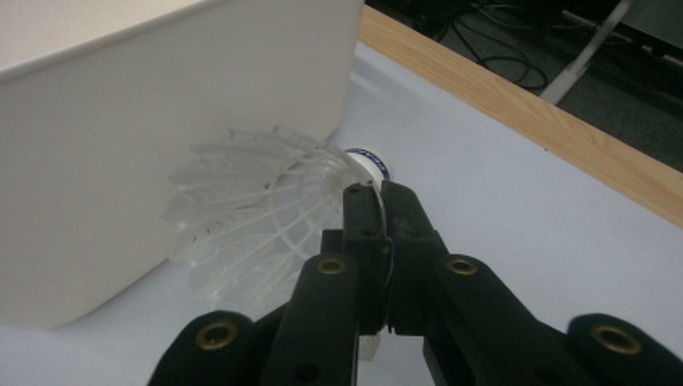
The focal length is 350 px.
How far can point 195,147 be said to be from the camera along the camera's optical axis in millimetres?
157

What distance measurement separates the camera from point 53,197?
0.398ft

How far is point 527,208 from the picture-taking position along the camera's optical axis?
0.266m

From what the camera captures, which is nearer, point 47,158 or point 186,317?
point 47,158

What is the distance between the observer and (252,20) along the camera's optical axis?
0.135 metres

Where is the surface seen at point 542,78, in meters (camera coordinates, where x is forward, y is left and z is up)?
(1.453, -0.840, 0.478)

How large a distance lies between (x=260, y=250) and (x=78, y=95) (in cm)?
8.4

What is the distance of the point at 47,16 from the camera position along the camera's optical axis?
3.92 inches

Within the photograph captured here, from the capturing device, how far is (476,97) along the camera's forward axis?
36.7 cm

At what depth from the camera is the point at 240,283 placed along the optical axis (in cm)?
15.0

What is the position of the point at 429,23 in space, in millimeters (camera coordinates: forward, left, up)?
(1475, -374, 716)

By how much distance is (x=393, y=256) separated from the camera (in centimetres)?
7.9

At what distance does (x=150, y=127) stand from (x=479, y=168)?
0.239 m

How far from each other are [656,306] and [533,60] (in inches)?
61.81

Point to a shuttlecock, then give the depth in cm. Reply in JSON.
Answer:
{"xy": [260, 214], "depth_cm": 15.8}

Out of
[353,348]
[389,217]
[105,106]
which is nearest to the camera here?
[353,348]

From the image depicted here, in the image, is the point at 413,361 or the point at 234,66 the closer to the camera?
the point at 234,66

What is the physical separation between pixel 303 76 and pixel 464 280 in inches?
5.96
